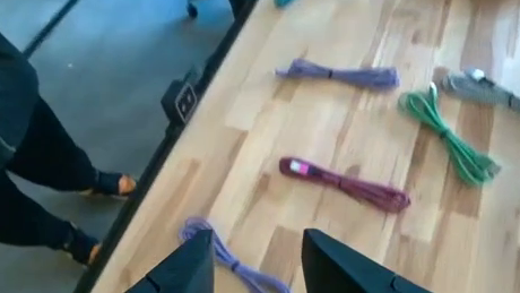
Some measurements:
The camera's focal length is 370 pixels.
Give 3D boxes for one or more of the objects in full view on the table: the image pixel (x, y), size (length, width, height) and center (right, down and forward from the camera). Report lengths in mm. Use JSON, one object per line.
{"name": "maroon cable bundle", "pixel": [390, 199], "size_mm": [167, 30, 18], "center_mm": [104, 49, 480]}

